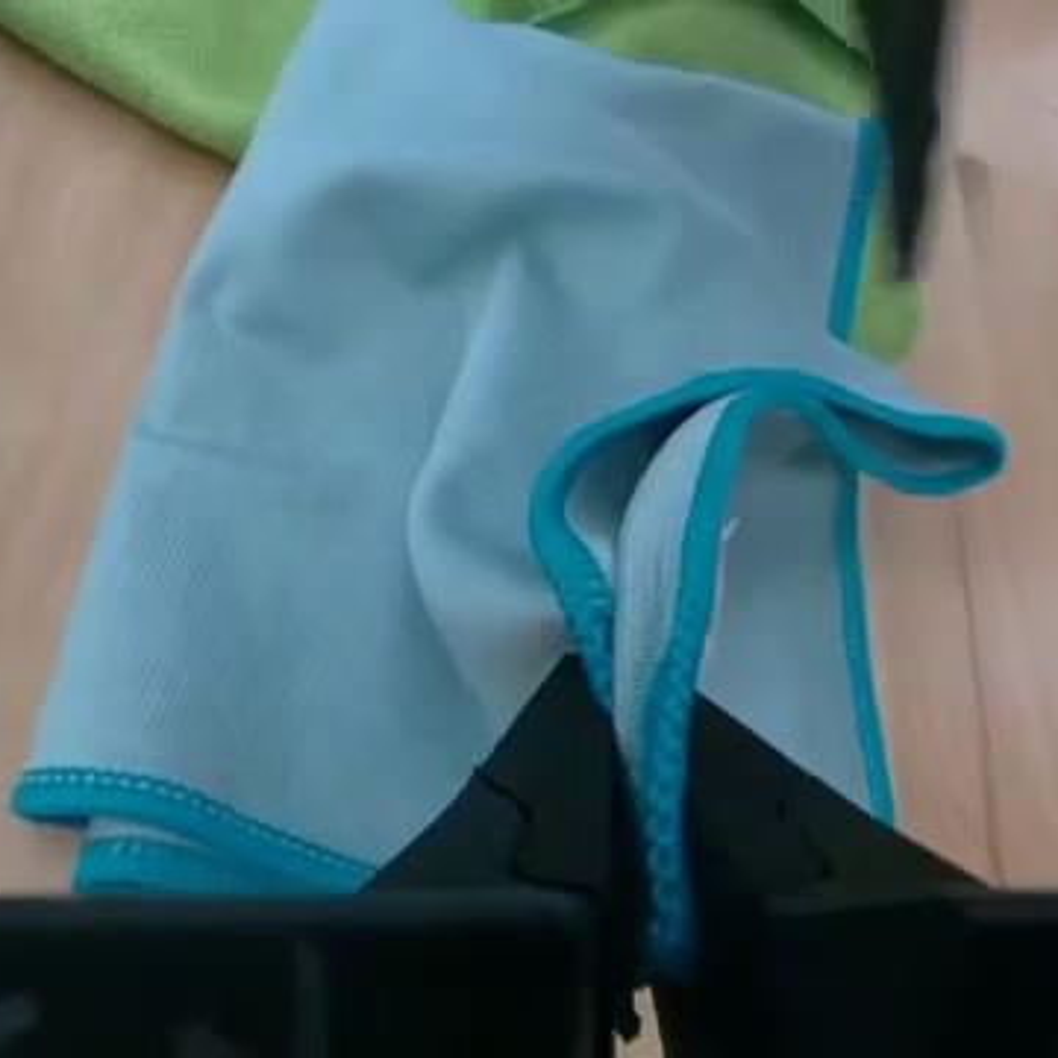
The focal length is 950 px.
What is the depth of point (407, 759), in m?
0.167
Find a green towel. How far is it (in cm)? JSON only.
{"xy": [180, 57], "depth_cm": 21.2}
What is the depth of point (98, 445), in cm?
17.8
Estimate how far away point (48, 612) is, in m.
0.162
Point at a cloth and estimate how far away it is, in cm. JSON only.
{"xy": [506, 380], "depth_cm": 19.1}
